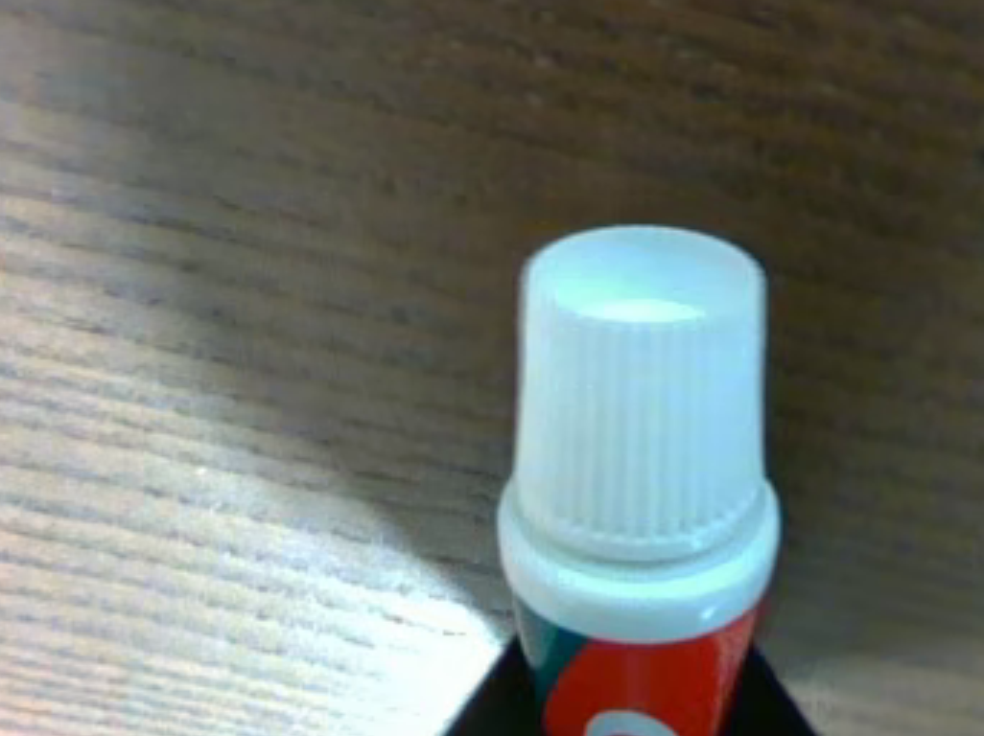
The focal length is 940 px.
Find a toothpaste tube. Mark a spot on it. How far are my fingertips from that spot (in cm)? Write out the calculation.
Where the fingertips would meet: at (601, 676), depth ≈ 9.5 cm
Toothpaste tube: at (640, 501), depth ≈ 6.8 cm
Forward = object depth - fingertip depth = 6.8 - 9.5 = -2.7 cm
Right of the fingertips ≈ 0.3 cm
Down from the fingertips ≈ -2.2 cm
Straight-line distance = √(forward² + right² + down²) = √((-2.7)² + 0.3² + (-2.2)²) = 3.5 cm
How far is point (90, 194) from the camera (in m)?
0.073
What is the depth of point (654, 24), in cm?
6.5
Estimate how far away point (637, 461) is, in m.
0.067
